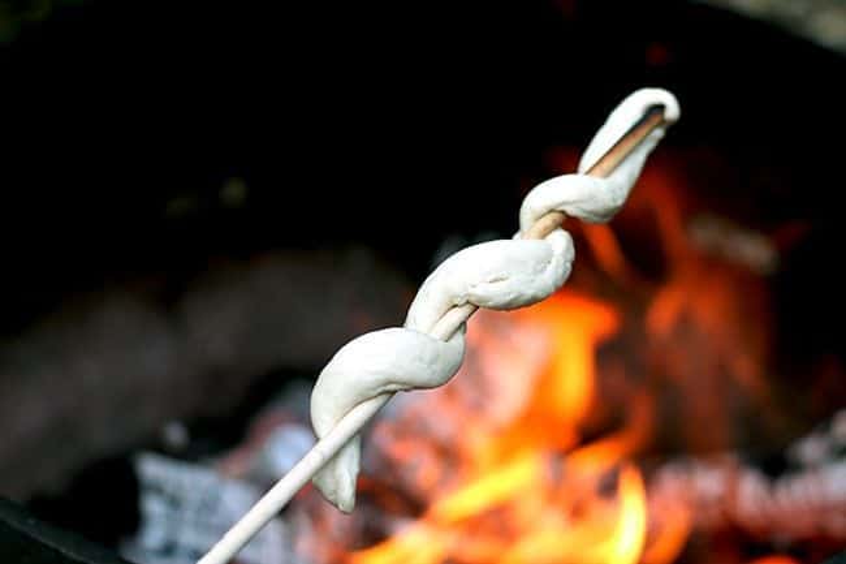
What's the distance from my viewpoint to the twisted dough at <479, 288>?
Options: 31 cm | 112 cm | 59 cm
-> 59 cm
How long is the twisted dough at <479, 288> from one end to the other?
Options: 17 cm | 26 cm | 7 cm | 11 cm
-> 17 cm
